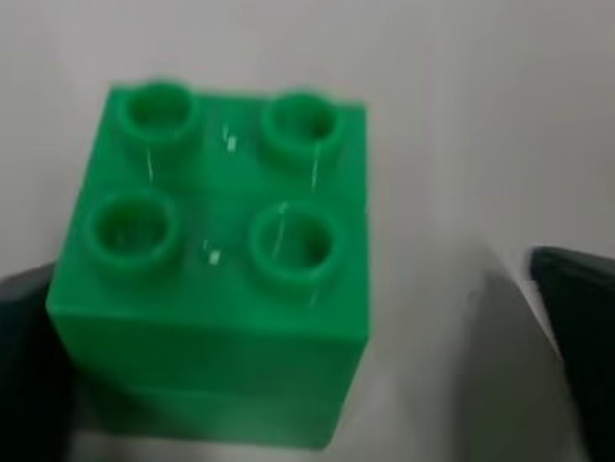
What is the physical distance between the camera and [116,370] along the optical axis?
7.4 cm

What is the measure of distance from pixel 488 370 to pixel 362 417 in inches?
0.78

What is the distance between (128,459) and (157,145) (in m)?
0.043

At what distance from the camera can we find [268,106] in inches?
2.96

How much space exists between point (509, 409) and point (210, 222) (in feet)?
0.170

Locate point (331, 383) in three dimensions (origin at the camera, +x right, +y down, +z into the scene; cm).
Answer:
(0.3, 1.7, 7.4)

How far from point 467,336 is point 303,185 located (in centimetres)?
4.0

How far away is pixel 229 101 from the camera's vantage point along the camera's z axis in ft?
0.265

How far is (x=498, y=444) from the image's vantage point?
0.091m

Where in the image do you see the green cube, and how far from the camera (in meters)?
(214,266), 0.068 meters

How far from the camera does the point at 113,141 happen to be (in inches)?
3.04

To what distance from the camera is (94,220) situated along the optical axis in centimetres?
6.6

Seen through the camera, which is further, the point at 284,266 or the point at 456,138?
the point at 456,138

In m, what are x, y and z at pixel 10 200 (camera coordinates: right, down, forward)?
(-0.048, -0.005, 0.103)

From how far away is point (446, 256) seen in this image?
4.18 inches

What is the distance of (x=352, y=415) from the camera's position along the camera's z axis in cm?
9.2

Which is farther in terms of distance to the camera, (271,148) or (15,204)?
(15,204)
